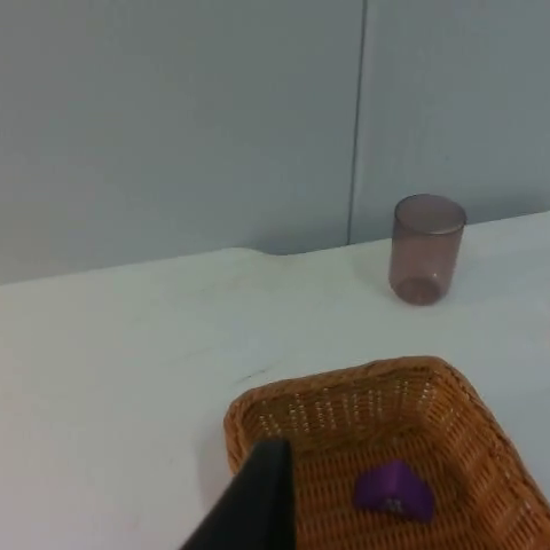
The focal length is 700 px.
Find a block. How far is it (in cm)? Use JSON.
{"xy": [394, 492], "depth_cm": 52.2}
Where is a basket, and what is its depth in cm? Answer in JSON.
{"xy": [335, 393], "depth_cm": 57.1}
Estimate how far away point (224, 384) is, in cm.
64.9
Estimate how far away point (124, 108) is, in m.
0.676
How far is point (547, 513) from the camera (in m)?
0.484
